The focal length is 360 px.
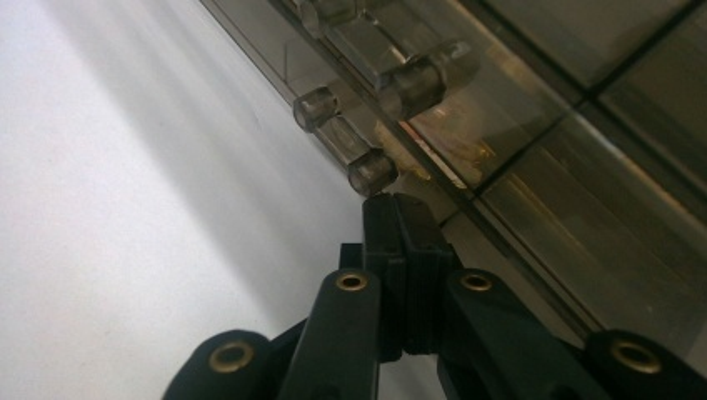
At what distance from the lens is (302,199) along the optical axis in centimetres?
11.5

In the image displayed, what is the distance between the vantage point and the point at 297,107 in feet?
0.355

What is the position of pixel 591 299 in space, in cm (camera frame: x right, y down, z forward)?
(4.7, 2.0, 7.2)

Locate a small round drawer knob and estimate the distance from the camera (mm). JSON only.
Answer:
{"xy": [372, 172], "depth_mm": 88}

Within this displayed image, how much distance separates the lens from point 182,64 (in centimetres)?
12.8

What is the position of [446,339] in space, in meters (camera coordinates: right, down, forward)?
(0.017, 0.026, 0.068)

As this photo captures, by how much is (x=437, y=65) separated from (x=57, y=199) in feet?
0.354

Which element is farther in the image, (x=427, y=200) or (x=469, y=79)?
(x=427, y=200)

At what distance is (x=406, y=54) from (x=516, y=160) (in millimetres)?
30

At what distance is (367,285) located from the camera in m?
0.063

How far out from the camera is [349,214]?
0.379 feet

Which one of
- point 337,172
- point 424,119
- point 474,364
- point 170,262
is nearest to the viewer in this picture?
point 474,364

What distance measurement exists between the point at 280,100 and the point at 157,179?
4.8 cm

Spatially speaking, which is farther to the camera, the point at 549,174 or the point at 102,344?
the point at 102,344

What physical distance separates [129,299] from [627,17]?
0.115m

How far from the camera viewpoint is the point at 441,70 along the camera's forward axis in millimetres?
68

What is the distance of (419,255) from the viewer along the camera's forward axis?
2.70 inches

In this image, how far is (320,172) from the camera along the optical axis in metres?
0.120
